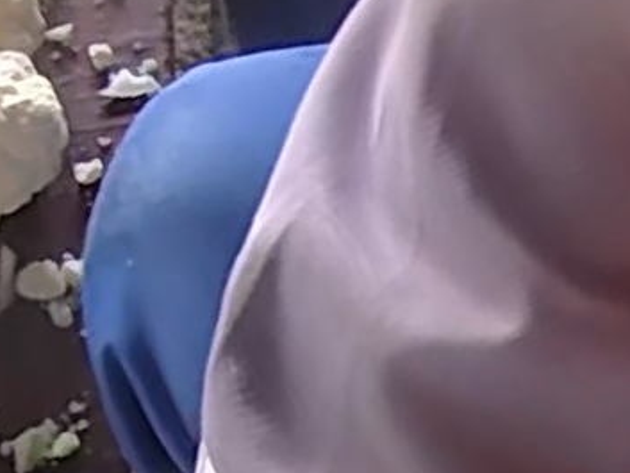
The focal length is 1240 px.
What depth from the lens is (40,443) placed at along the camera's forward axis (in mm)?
406

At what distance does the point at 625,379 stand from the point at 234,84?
145 mm

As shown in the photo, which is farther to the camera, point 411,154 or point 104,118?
point 104,118

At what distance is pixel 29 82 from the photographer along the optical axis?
0.415 m

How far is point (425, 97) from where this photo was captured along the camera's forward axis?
0.254 m

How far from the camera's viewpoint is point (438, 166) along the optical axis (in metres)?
0.254

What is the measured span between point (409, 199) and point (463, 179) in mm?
15

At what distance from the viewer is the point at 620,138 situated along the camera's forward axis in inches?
9.91

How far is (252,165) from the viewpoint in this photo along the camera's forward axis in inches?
12.79

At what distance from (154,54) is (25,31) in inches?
2.31

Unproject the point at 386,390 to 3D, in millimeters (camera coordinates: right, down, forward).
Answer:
(14, 30, 247)

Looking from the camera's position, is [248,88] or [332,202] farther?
[248,88]

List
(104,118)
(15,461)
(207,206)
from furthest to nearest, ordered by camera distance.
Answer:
1. (104,118)
2. (15,461)
3. (207,206)

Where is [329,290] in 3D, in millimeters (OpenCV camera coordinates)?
(3, 11, 259)

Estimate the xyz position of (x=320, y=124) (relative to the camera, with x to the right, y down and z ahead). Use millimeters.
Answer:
(1, -25, 282)

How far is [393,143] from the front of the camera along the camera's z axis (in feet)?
0.881

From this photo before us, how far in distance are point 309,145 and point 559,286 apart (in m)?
0.066

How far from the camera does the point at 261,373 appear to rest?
266 mm

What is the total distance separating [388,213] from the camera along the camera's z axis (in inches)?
10.52

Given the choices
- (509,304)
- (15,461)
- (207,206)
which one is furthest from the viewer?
(15,461)

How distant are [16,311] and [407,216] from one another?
0.211 m

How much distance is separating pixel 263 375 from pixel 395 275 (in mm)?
36

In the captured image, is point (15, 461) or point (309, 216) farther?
point (15, 461)
